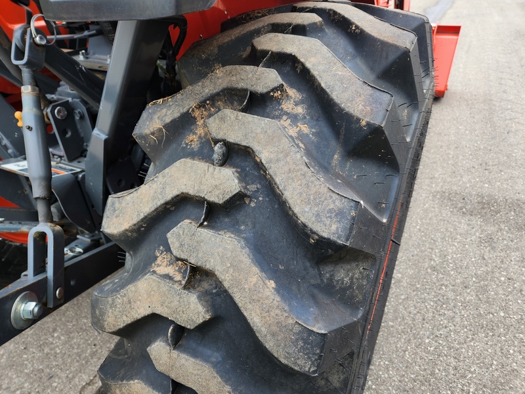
Is the large bolt with washer at pixel (25,310)'s width bigger than 0.1 m? nope
Judging by the image, how wide do you think the metal bracket at pixel (47,259) is in meters? around 0.046 m
How long is the metal bracket at pixel (47,259) physically in meters? around 0.106 m
Tell me how far into the scene the large bolt with washer at pixel (25,310) sits, measured from the camera. [meters] around 0.744 m
Give the 3D distance separating the large bolt with washer at pixel (25,310) and the metal bracket at pixel (47,259). [meters] around 0.077 m
